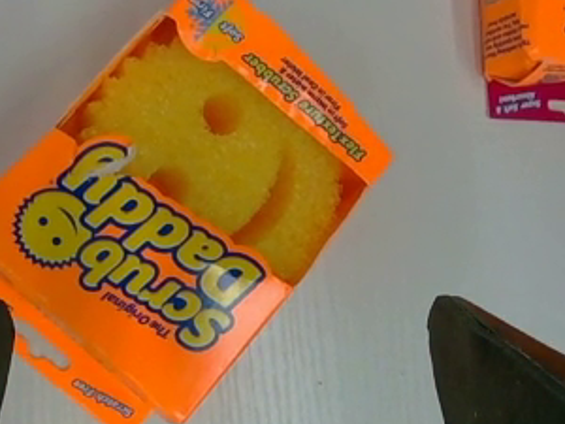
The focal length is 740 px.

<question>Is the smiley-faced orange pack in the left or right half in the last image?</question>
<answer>left</answer>
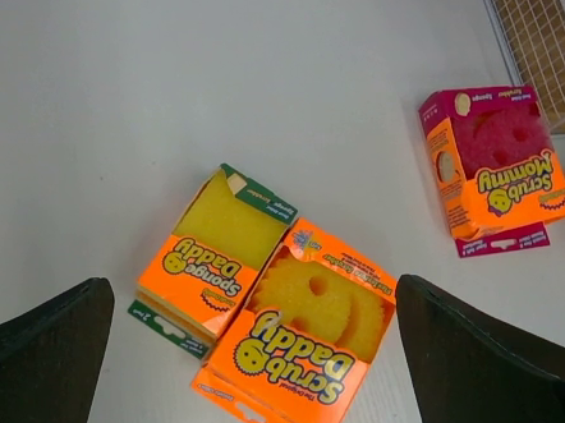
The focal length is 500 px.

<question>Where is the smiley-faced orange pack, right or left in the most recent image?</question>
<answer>right</answer>
